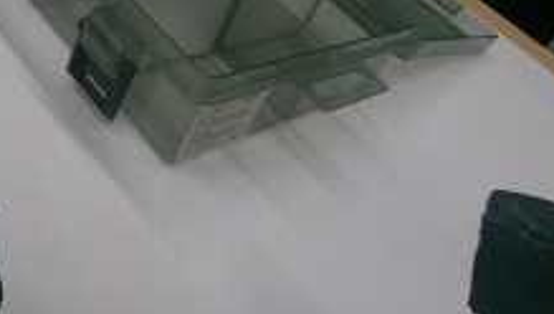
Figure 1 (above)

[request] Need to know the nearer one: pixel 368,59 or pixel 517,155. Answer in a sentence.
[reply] I'd say pixel 368,59.
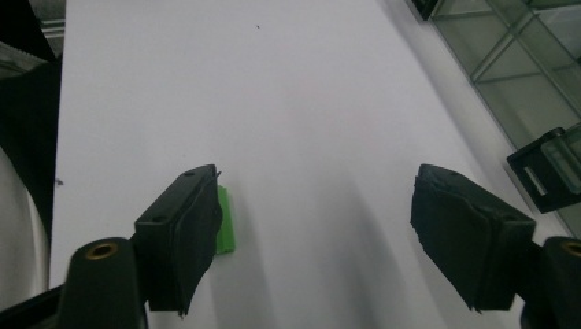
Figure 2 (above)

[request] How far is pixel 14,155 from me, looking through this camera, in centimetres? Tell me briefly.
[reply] Roughly 16.6 cm from the viewpoint.
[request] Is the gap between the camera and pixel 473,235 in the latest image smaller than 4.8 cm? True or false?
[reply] False.
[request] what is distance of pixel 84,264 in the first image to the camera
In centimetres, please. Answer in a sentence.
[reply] It's roughly 15.0 cm from the lens.
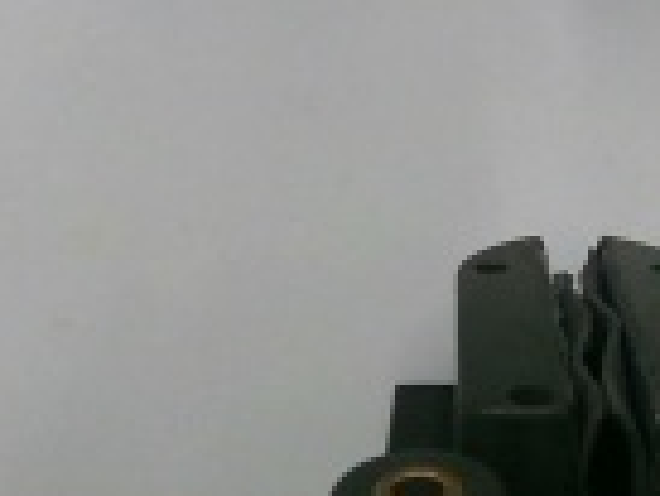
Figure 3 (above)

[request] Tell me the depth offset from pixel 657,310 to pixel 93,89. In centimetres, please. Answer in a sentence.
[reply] I'd say 5.8 cm.
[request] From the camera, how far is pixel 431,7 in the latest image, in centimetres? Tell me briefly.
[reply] About 14.0 cm.
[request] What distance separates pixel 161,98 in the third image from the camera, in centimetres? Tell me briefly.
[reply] 14.0 cm or so.
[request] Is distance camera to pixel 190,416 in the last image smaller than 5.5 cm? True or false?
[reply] False.
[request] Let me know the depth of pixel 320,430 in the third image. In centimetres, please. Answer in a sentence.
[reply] It's 11.3 cm away.
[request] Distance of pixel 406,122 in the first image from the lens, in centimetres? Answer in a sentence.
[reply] That's 28.0 cm.
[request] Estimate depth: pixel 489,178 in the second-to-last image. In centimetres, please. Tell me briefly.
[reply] Maybe 13.1 cm.
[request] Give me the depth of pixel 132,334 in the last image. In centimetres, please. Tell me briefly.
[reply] Approximately 12.4 cm.
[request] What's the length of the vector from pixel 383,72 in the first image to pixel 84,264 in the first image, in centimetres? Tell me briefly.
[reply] ~20.3 cm
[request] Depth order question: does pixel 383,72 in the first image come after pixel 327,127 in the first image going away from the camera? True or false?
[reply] True.
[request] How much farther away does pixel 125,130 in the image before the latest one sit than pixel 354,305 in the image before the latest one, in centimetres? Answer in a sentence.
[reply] My estimate is 2.4 cm.
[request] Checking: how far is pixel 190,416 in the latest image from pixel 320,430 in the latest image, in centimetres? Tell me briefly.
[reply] Looks like 1.5 cm.
